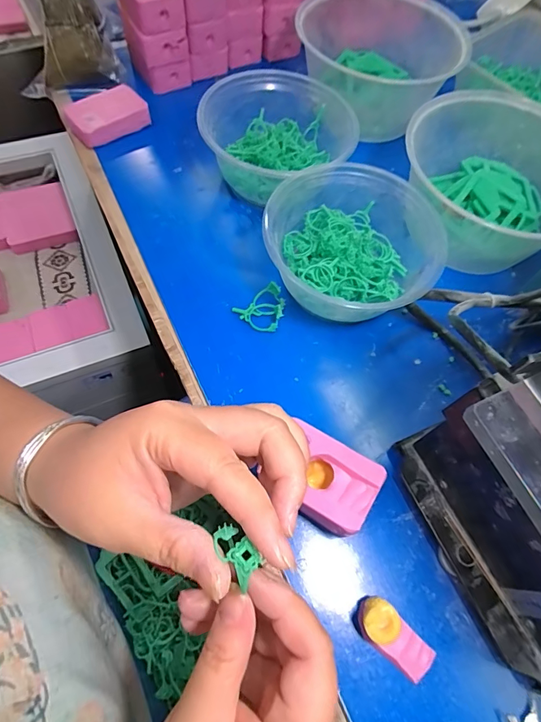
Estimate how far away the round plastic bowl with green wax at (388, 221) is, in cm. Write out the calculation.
Edges: (263, 242), (446, 242)
Physical span ≈ 14.8 cm
Span in pixels = 446 − 263 = 183 px
Focal length ≈ 410 px
Depth = focal length × physical span / span in pixels = 410 × 14.8 / 183 = 33.2 cm
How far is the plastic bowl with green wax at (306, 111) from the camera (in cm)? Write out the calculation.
Edges: (219, 170), (346, 101)
Physical span ≈ 13.2 cm
Span in pixels = √((346 − 219)² + (170 − 101)²) = 145 px
Depth = focal length × physical span / span in pixels = 410 × 13.2 / 145 = 37.3 cm
